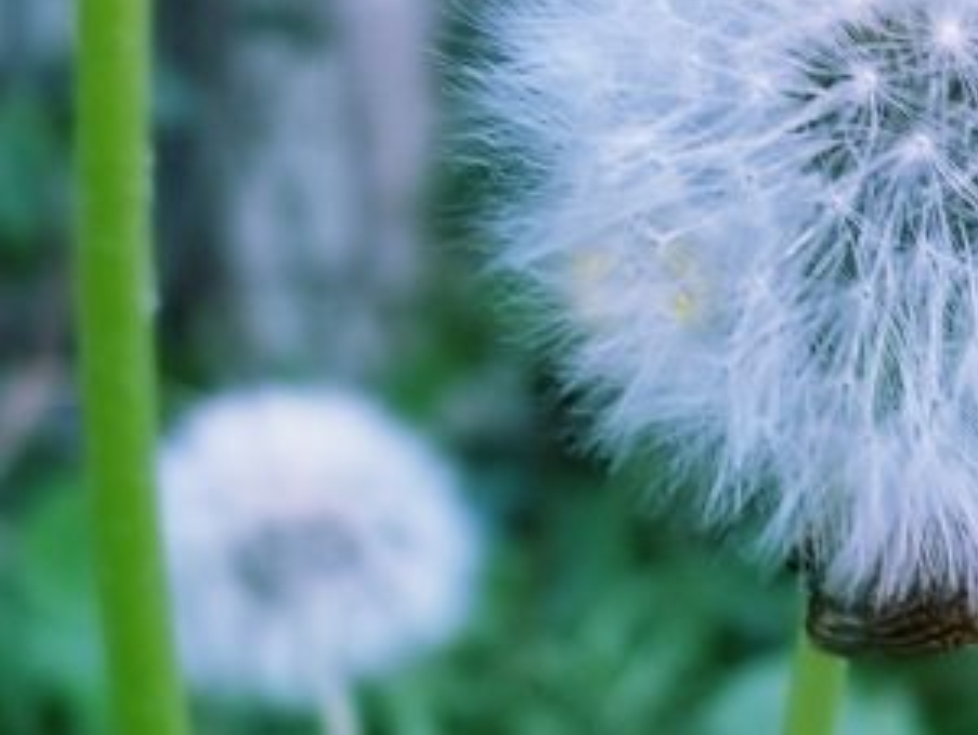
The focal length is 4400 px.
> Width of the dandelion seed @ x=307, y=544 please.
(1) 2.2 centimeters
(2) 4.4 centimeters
2
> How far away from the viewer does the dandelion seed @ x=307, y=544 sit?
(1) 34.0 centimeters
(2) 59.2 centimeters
2
